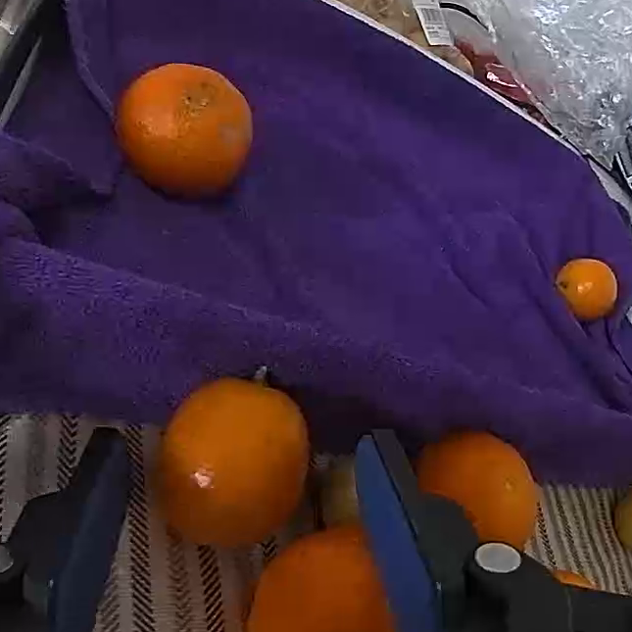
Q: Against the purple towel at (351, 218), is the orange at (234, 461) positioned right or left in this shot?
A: Left
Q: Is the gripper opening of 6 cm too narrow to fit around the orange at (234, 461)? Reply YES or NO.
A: NO
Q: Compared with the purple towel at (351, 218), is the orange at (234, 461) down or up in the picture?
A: Down
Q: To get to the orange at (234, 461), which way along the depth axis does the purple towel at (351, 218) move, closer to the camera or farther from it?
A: Closer
